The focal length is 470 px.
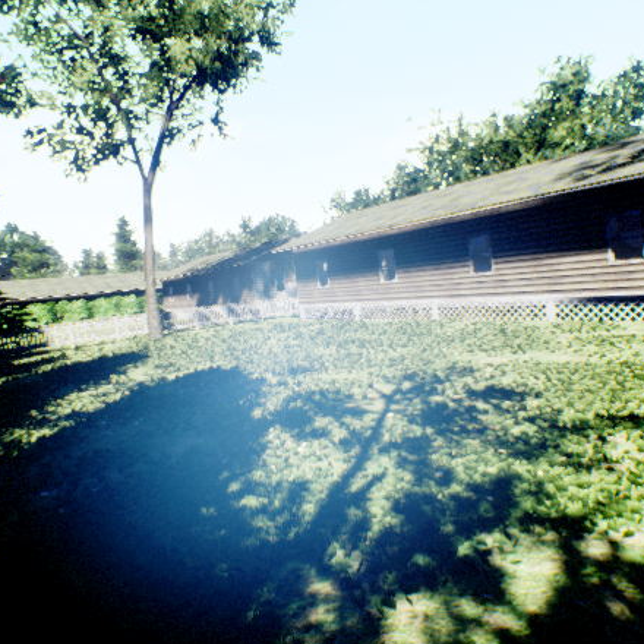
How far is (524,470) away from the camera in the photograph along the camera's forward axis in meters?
5.13

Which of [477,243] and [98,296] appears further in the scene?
[98,296]

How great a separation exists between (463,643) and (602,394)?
6.41m

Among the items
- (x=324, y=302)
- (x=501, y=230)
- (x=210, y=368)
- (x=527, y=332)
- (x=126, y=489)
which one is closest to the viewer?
(x=126, y=489)

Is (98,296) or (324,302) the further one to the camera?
(98,296)

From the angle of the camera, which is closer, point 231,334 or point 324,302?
point 231,334

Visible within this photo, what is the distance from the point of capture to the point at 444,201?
21.7m

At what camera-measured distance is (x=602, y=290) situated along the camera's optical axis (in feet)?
52.4

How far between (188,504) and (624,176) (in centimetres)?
1474

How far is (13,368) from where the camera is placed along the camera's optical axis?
17.5 metres

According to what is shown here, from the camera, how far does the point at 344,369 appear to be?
1192 cm

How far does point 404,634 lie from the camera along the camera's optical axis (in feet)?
9.86

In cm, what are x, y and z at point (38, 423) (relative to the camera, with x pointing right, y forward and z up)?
(-542, 866, -194)

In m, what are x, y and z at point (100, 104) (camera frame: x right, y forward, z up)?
(-10.51, 21.01, 10.28)

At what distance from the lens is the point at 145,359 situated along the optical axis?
1689 centimetres

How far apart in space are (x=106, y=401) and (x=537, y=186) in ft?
51.1

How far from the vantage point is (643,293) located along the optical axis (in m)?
15.0

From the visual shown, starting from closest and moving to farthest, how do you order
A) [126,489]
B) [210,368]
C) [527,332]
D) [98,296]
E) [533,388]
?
[126,489] < [533,388] < [210,368] < [527,332] < [98,296]

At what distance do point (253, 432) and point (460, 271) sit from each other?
585 inches

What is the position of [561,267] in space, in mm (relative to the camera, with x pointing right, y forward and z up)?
(8236, 16821, 1930)

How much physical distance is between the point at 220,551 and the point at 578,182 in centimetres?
1568

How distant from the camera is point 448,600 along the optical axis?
328 cm

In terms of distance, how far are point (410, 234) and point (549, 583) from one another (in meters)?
19.3
